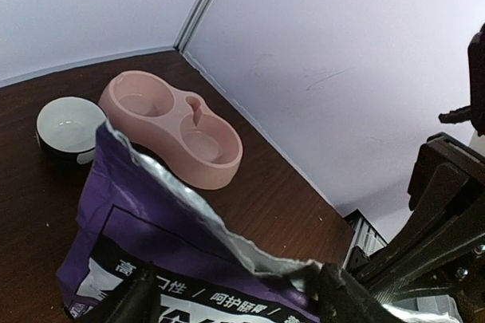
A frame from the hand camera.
need to line the fingers up with the bag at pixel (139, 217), which way, left or right? -> left
Is the separation between the pink double bowl at pixel (164, 119) and the tool tip below 0.2 m? -> no
How far into the scene is the small bowl at pixel (69, 121), counting from the camera? -> roughly 0.380 m
hmm, the small bowl at pixel (69, 121)... left of my hand or right? -> left
How far does the TCP still need to travel forward to reach the level of the bag? -> roughly 0.018 m
